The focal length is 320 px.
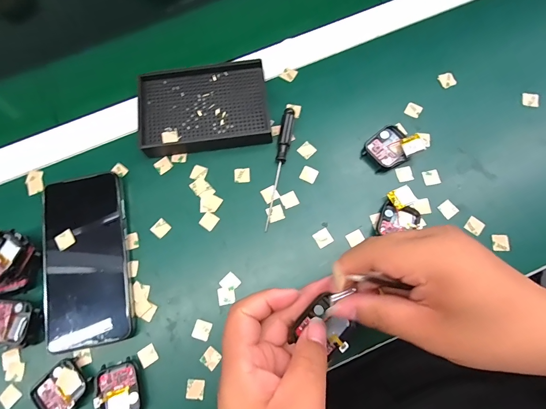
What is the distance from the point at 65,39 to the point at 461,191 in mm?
2104

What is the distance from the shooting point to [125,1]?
1783mm

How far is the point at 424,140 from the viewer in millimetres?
341

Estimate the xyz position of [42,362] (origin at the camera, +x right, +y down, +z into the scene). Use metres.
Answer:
(-0.210, 0.143, 0.293)

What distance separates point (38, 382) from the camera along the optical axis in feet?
0.932

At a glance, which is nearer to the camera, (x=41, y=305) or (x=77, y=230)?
(x=41, y=305)

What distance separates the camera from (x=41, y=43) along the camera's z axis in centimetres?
165.7

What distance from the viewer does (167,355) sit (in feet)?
0.963

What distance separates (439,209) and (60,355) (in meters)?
0.383

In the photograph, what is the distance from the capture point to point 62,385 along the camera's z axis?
283 millimetres

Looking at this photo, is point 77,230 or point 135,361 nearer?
point 135,361

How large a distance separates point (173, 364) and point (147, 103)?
0.861 ft

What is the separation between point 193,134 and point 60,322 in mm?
216

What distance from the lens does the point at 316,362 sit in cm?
20.5

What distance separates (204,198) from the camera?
33.2cm

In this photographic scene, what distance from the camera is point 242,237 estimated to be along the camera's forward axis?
320 mm

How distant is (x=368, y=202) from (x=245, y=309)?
0.572 feet

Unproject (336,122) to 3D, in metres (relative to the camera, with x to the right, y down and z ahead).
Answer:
(0.069, -0.090, 0.354)

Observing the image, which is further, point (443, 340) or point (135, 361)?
point (135, 361)

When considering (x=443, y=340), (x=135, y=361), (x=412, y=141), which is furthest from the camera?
(x=412, y=141)

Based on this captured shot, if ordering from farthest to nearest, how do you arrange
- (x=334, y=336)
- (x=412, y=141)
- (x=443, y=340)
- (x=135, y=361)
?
(x=412, y=141), (x=135, y=361), (x=334, y=336), (x=443, y=340)

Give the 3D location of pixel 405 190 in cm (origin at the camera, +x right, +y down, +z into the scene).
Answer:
(13.0, -1.4, 31.6)

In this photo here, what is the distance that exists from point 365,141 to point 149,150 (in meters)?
0.226
